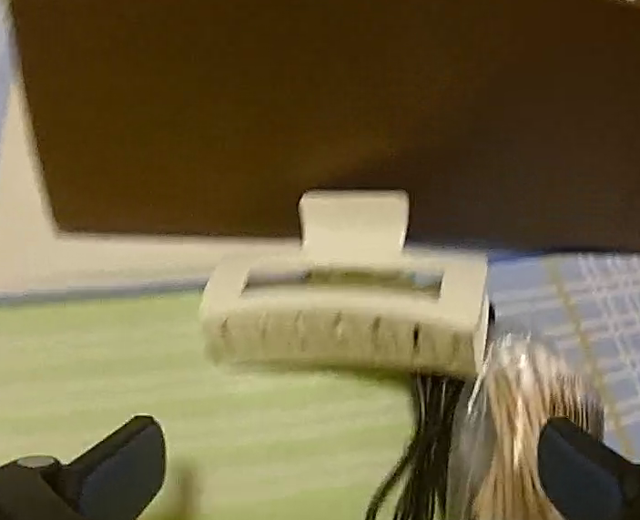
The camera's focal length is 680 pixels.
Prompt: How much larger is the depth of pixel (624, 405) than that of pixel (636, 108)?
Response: Pixel (624, 405) is 3.8 cm farther back.

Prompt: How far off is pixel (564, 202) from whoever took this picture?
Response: 23.9 cm or so.

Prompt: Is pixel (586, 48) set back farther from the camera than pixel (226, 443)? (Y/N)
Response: N

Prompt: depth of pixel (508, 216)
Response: Pixel (508, 216) sits about 24.3 cm away.

